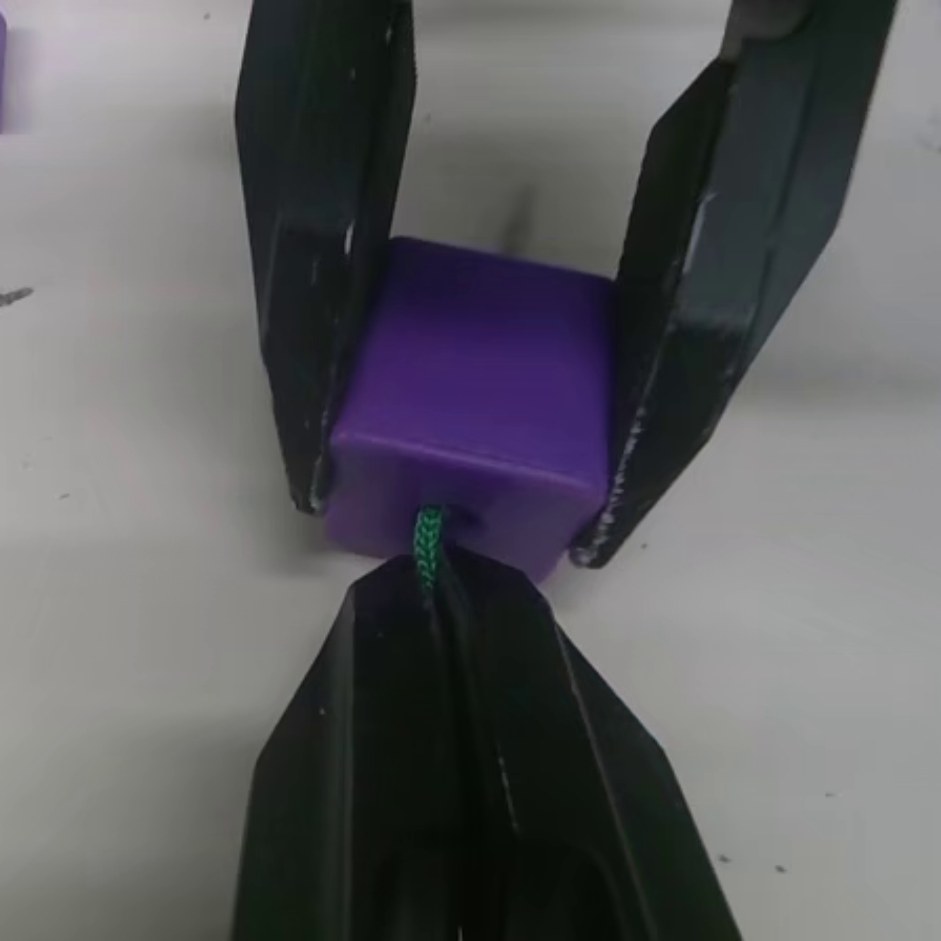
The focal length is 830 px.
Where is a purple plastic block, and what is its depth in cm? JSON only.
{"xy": [473, 414], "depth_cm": 8.4}
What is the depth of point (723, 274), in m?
0.074
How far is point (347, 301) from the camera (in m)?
0.081
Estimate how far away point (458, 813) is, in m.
0.059
